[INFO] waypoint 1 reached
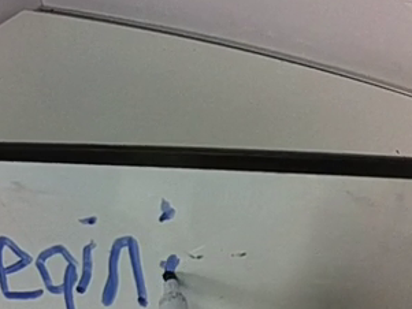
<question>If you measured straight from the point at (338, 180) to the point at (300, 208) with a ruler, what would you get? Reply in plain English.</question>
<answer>Estimated: 1.3 centimetres.</answer>
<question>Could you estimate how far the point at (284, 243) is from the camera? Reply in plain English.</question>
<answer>It's 13.2 centimetres away.</answer>
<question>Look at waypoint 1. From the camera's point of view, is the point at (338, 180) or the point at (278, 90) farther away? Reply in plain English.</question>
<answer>The point at (278, 90) is further away.</answer>
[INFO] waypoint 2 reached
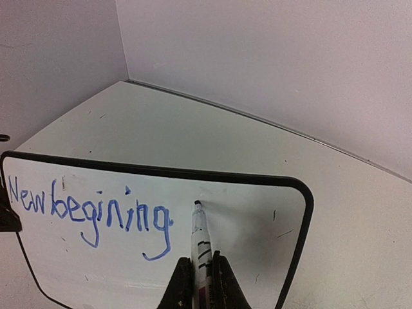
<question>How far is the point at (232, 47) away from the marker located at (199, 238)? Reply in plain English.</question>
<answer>About 51.0 centimetres.</answer>
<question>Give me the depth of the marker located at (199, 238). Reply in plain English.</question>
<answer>Depth: 10.7 centimetres.</answer>
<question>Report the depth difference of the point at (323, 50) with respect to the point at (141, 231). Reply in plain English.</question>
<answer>About 21.4 centimetres further away.</answer>
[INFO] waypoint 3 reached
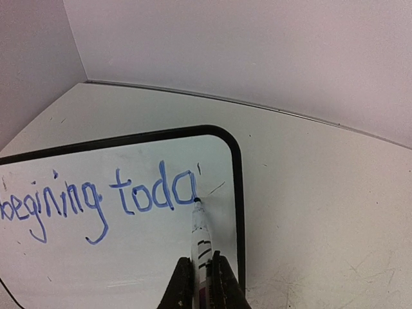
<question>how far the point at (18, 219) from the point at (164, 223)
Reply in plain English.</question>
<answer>About 14.7 centimetres.</answer>
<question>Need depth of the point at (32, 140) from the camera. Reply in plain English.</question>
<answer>Estimated at 48.8 centimetres.</answer>
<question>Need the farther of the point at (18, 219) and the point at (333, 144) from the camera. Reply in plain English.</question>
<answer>I'd go with the point at (333, 144).</answer>
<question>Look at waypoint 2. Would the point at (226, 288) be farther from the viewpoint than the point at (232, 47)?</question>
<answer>No</answer>
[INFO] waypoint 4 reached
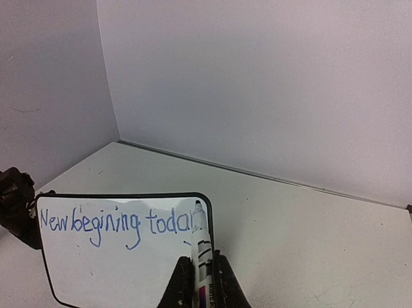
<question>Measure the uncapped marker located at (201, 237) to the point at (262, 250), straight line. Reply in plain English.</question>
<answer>Around 36.9 centimetres.</answer>
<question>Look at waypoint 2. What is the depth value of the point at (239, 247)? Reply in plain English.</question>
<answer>About 15.3 centimetres.</answer>
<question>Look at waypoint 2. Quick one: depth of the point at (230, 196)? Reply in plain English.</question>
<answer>I'd estimate 14.5 centimetres.</answer>
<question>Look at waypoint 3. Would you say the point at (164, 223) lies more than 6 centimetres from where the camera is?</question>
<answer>Yes</answer>
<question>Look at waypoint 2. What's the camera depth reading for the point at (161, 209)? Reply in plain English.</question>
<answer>Close to 16.0 centimetres.</answer>
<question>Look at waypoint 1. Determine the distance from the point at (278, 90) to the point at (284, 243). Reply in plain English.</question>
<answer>Roughly 39.1 centimetres in a straight line.</answer>
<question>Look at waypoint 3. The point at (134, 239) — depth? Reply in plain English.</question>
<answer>Close to 15.2 centimetres.</answer>
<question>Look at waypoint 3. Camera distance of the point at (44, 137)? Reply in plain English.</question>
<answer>49.2 centimetres, roughly.</answer>
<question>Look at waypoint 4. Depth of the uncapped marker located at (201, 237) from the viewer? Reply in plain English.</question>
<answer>9.9 centimetres.</answer>
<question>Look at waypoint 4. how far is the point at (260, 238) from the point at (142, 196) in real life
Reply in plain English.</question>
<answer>About 28.4 centimetres, straight-line.</answer>
